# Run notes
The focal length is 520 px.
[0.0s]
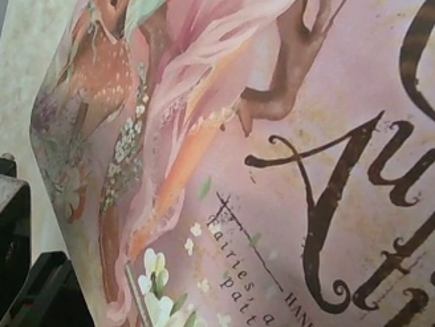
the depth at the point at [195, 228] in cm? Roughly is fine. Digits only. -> 11
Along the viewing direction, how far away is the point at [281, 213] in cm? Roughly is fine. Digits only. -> 9
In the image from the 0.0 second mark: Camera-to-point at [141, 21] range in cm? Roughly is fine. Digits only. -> 14
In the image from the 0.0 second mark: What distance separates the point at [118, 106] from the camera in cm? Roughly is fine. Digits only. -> 15
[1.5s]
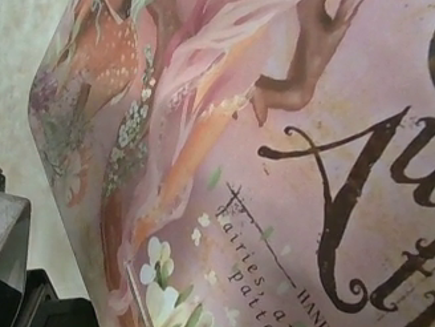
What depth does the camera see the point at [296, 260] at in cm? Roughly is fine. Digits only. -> 9
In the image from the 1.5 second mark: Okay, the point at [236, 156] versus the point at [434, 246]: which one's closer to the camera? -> point at [434, 246]
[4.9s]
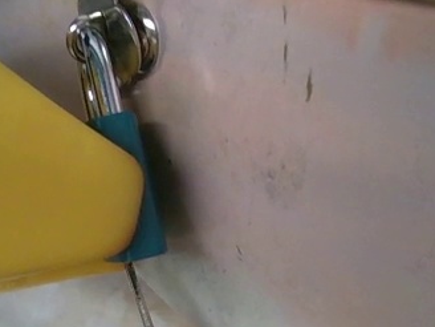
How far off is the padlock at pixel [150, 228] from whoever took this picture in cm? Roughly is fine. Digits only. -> 9
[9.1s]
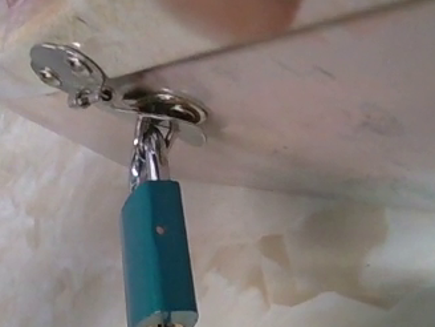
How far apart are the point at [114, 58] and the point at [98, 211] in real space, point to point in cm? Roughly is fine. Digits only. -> 16
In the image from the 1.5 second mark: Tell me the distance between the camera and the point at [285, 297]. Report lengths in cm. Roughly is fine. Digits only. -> 9
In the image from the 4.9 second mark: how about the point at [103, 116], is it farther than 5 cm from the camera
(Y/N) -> Y
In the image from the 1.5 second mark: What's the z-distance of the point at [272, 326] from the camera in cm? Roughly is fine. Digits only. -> 9
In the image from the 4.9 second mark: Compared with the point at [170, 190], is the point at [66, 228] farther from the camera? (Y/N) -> N
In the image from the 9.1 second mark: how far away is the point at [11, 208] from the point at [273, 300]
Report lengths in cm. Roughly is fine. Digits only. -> 26
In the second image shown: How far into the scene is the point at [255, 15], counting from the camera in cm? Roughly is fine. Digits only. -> 11
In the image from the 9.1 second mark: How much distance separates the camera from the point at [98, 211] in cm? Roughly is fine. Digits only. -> 24
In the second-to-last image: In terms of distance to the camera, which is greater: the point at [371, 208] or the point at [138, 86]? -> point at [138, 86]
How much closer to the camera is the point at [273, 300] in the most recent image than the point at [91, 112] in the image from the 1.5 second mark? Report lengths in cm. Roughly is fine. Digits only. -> 2
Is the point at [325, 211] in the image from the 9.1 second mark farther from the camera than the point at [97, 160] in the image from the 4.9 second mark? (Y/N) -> Y
